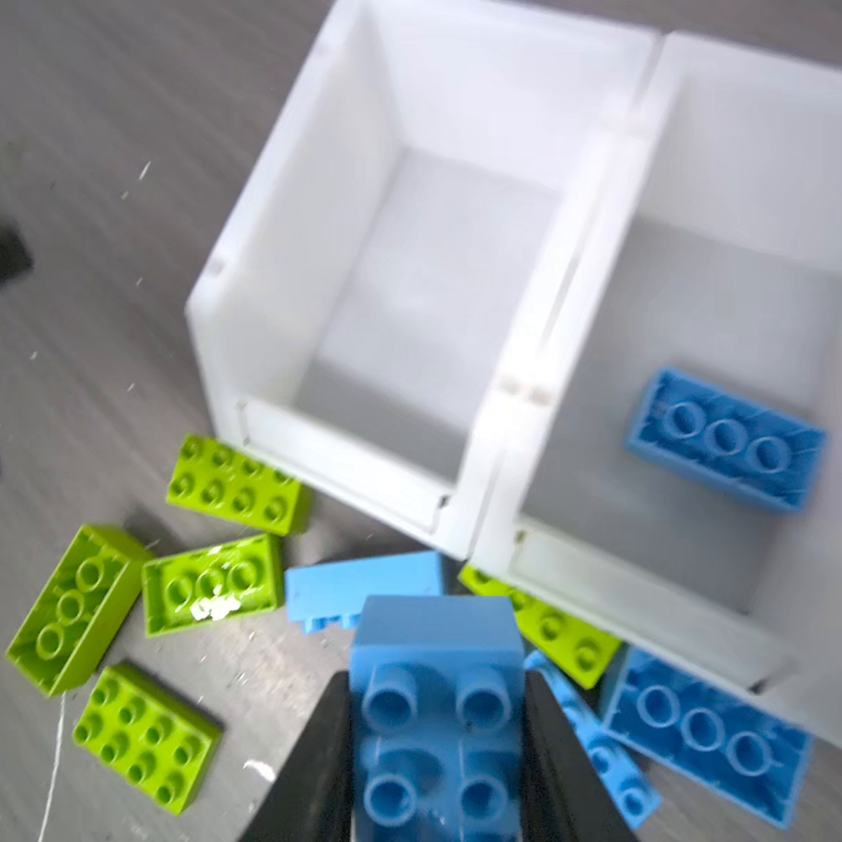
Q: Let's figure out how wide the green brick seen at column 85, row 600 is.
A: Roughly 3.8 centimetres
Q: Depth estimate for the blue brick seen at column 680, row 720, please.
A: Roughly 17.2 centimetres
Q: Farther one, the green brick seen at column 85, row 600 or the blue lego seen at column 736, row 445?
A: The green brick
